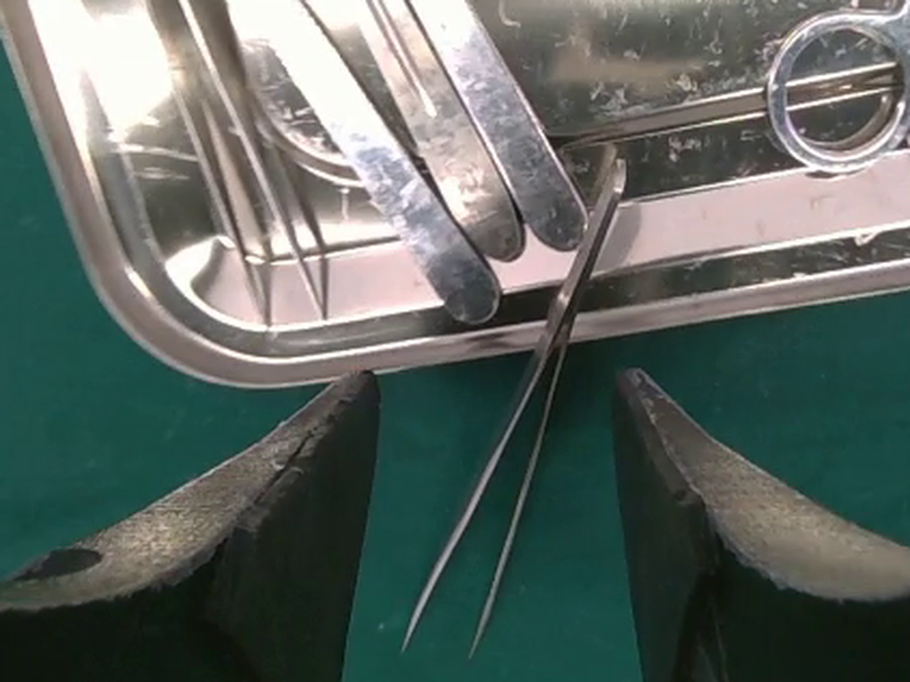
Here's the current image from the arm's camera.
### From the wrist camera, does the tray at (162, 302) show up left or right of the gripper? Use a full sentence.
In this image, the tray at (162, 302) sits on the gripper's left.

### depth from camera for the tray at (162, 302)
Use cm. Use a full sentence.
From where the picture was taken, the tray at (162, 302) is about 17.1 centimetres away.

